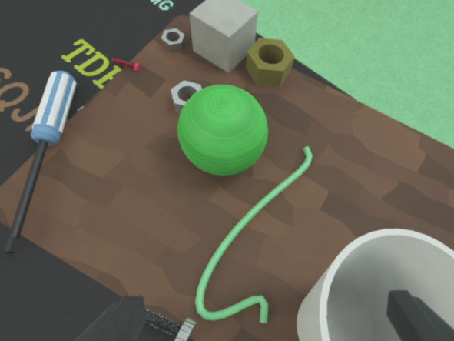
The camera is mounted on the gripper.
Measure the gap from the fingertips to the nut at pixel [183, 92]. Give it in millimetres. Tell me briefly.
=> Approximately 243 millimeters.
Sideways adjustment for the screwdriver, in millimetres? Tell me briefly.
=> That's 164 millimeters left.
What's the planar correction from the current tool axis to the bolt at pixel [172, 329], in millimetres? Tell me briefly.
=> Translate 58 millimeters left and 89 millimeters down.
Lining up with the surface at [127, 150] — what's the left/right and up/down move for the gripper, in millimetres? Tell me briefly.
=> I'd say 111 millimeters left and 9 millimeters up.
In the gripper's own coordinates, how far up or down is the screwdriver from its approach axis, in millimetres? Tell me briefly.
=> 22 millimeters up in the tool frame.
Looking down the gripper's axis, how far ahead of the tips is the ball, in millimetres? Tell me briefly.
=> The ball is 140 millimeters ahead.
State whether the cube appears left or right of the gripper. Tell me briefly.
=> For the cube, it's left.
